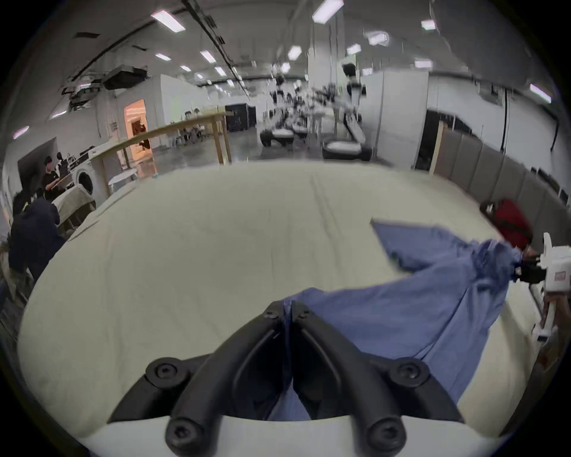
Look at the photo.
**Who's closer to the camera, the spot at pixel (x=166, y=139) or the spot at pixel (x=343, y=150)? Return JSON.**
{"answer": "spot at pixel (x=343, y=150)"}

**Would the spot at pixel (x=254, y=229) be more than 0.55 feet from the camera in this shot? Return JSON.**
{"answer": true}

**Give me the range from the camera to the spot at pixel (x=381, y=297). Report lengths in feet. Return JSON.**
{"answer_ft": 0.6}

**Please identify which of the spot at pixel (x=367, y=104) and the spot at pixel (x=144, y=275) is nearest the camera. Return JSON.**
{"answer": "spot at pixel (x=144, y=275)"}

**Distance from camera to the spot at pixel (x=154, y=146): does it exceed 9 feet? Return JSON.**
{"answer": true}

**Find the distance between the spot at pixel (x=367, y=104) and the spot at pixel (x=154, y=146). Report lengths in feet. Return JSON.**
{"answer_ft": 23.2}

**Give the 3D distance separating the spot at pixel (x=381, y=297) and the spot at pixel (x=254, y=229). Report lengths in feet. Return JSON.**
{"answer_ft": 0.8}

